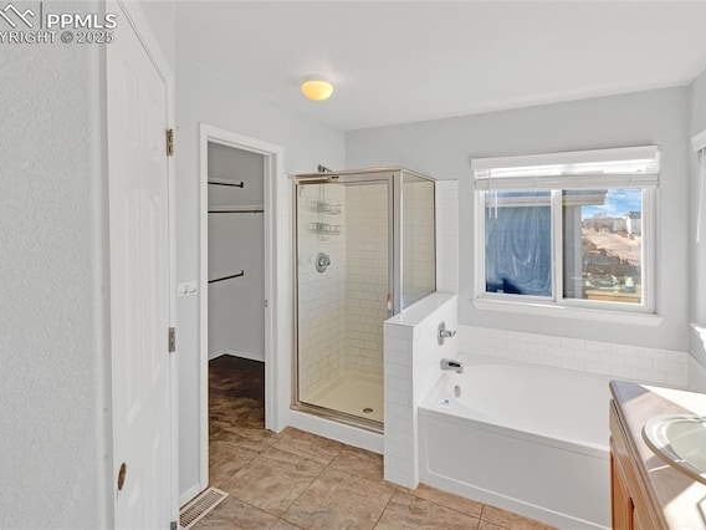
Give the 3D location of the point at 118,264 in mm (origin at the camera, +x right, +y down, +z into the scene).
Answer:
(-606, -2, 1036)

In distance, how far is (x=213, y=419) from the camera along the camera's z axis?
320cm

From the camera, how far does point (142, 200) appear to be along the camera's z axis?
1298 millimetres

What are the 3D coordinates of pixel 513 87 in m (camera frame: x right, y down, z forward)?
(1.09, -1.20, 2.67)

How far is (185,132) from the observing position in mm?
2250

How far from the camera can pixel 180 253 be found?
2199 mm

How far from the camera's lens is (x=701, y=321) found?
2517 mm

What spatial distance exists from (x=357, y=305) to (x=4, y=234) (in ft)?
9.72

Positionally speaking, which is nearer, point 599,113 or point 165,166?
point 165,166

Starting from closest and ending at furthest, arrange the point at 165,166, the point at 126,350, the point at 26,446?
the point at 26,446, the point at 126,350, the point at 165,166

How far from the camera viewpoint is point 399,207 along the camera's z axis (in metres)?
2.84

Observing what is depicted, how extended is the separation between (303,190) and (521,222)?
1793 millimetres

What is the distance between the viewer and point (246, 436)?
295 centimetres

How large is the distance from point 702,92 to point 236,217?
4175 millimetres

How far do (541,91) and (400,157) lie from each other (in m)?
1.25

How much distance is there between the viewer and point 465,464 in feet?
7.56

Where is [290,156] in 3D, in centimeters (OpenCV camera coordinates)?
(-49, -85, 311)

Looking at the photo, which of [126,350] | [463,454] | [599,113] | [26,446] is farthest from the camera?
[599,113]

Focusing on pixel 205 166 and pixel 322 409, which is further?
pixel 322 409

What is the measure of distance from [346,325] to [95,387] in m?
2.82

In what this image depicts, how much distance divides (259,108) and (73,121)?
2.15m

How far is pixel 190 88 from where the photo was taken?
2.28 meters

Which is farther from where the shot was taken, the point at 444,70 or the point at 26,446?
the point at 444,70
